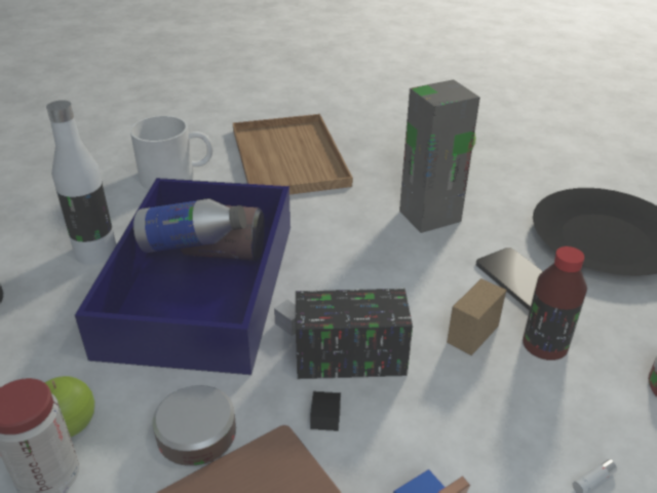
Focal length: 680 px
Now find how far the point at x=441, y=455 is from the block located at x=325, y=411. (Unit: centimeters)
13.0
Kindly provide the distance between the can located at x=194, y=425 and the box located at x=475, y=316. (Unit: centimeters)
33.9
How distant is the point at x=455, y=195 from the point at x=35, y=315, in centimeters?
60.7
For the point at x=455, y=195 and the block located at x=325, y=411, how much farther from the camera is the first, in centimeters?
28.2
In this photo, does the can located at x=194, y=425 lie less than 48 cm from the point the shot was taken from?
No.
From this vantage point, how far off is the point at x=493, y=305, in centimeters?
81.1
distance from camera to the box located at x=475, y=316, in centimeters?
79.1
